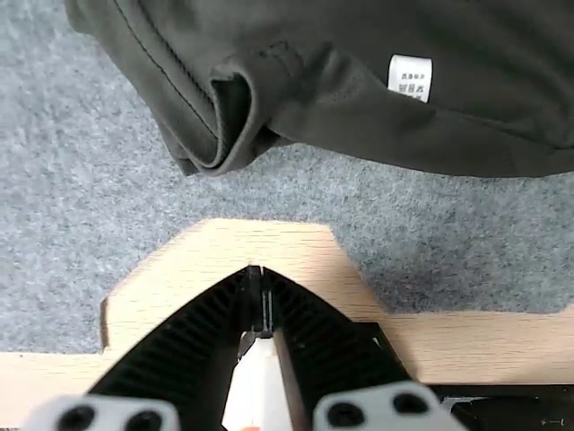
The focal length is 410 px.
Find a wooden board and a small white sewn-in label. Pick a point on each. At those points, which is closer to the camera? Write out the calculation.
Wooden board: at (449, 347), depth: about 22.5 cm
Small white sewn-in label: at (409, 72), depth: about 16.4 cm
Depths: 16.4 < 22.5
Closer to the camera: small white sewn-in label
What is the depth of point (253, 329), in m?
0.119
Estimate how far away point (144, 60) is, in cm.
15.6
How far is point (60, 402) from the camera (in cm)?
7.4
